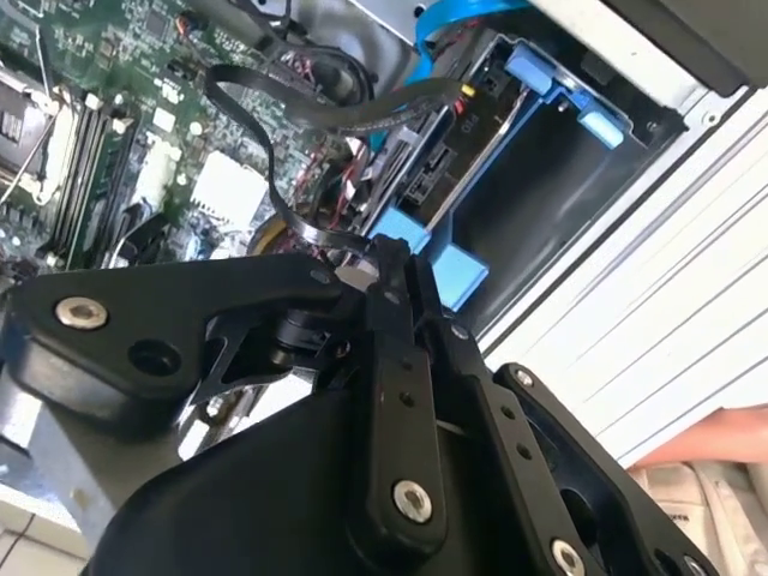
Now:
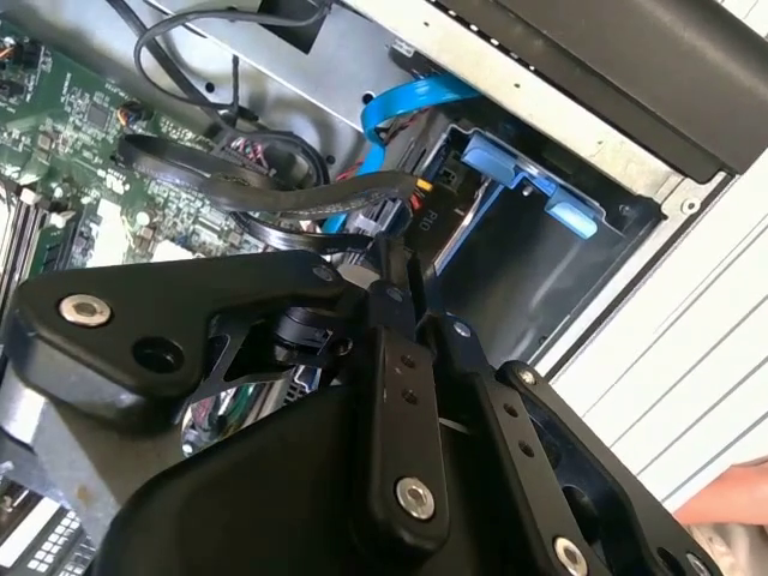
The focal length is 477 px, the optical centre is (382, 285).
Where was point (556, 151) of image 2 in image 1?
[593, 62]
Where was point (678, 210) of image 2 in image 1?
[699, 122]
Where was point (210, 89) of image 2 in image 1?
[262, 2]
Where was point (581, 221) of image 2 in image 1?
[609, 131]
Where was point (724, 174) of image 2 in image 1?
[746, 88]
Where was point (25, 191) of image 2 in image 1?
[90, 96]
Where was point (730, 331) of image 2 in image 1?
[747, 268]
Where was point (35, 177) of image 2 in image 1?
[96, 83]
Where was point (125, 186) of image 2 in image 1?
[179, 96]
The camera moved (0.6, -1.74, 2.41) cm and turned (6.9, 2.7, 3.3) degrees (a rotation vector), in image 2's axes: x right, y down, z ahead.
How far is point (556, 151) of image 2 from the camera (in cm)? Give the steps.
Match in image 1: (593, 62)
Lens distortion: small
Corrected for the turn = (593, 62) rotated by (-6.9, -2.7, -3.3) degrees = (547, 122)
Disparity in y = 122 - 151 = -29 px
Pixels from centre = 122 - 285 = -163 px
Depth = (focal length × move down - pixels from centre × move ahead) / disparity = (477 × (-1.74) - (-163) × 2.41) / (-29) = (-829.98 - (-392.83)) / (-29) = -437.15 / (-29) = 15.1 cm
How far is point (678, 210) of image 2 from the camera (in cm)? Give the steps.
Match in image 1: (699, 122)
Lens distortion: small
Corrected for the turn = (699, 122) rotated by (-6.9, -2.7, -3.3) degrees = (650, 172)
Disparity in y = 172 - 210 = -38 px
Pixels from centre = 172 - 285 = -113 px
Depth = (focal length × move down - pixels from centre × move ahead) / disparity = (477 × (-1.74) - (-113) × 2.41) / (-38) = (-829.98 - (-272.33)) / (-38) = -557.65 / (-38) = 14.7 cm
